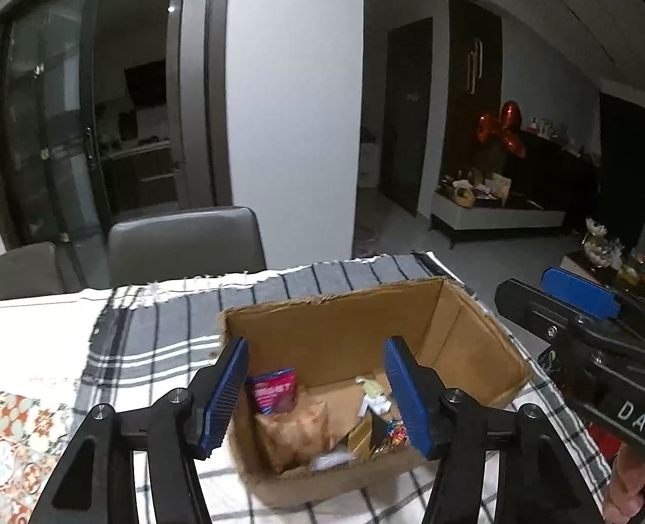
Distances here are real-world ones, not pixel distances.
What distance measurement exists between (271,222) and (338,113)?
1.985 ft

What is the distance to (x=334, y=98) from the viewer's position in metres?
1.095

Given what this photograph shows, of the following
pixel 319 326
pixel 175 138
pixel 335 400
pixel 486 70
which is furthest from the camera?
pixel 486 70

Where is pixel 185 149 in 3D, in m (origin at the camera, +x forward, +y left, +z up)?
(1.239, 0.700, 0.583)

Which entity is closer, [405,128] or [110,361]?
[110,361]

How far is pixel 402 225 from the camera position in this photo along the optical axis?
2.594 meters

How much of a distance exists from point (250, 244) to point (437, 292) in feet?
1.354

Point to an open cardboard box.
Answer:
(337, 324)

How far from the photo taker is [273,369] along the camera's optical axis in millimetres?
284

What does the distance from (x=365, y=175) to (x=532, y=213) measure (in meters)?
2.051

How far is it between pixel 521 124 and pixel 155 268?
10.107ft

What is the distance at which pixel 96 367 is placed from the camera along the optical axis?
0.312 meters

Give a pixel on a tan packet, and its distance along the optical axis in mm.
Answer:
(297, 434), 231 mm

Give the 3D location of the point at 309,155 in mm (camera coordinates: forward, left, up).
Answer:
(1213, 59, 482)

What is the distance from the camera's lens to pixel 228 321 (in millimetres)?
229

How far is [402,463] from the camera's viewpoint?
0.587ft

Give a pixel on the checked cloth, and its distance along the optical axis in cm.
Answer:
(154, 348), 36.9 cm

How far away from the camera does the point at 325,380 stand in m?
0.320

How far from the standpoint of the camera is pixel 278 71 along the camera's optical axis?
0.974 meters

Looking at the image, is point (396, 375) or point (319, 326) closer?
point (396, 375)
